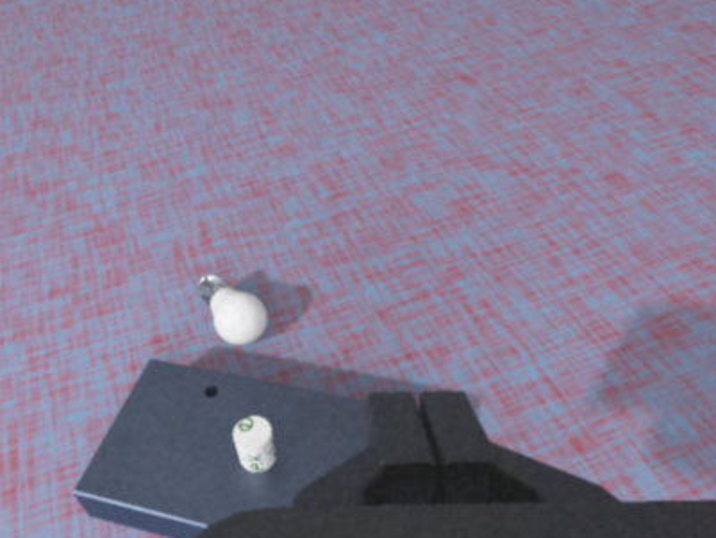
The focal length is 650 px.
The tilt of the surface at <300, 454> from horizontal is 0°.
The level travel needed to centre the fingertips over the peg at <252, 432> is 6 centimeters.
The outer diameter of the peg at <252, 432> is 1 centimeter.
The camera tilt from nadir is 47°.
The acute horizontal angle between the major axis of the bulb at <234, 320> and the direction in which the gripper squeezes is 54°.
